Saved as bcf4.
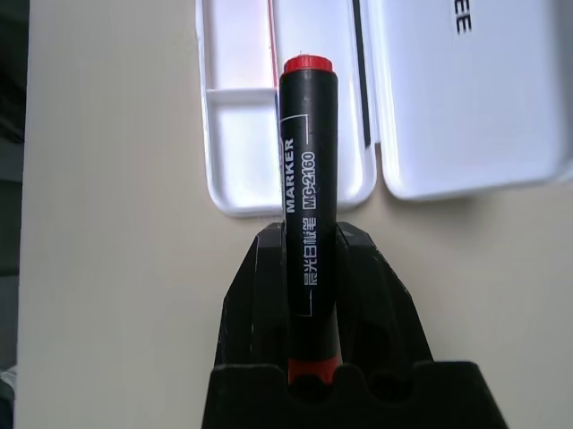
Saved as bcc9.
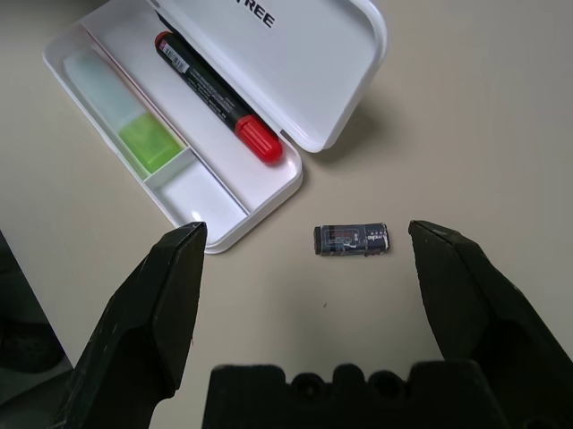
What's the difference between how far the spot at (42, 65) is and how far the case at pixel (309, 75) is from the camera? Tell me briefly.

By about 6.0 centimeters.

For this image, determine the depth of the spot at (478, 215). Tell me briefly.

Its depth is about 21.8 centimeters.

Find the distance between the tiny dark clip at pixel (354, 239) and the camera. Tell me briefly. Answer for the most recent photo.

Depth: 20.2 centimeters.

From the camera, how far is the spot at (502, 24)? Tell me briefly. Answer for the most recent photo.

That's 26.1 centimeters.

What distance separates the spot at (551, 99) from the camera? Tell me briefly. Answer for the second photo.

I'd estimate 24.1 centimeters.

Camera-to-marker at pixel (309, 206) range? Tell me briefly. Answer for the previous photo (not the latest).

10.8 centimeters.

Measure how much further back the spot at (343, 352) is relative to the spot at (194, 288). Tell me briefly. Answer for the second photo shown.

The spot at (343, 352) is 8.9 centimeters farther back.

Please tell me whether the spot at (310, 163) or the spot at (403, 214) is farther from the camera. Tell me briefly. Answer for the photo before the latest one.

It's the spot at (403, 214).

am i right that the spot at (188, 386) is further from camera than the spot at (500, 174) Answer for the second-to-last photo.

Yes.

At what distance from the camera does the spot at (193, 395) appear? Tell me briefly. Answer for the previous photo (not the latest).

17.9 centimeters.

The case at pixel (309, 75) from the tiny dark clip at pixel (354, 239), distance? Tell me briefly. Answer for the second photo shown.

The distance is about 9.6 centimeters.

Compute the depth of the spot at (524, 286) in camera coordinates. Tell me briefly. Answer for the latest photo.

About 20.5 centimeters from the camera.

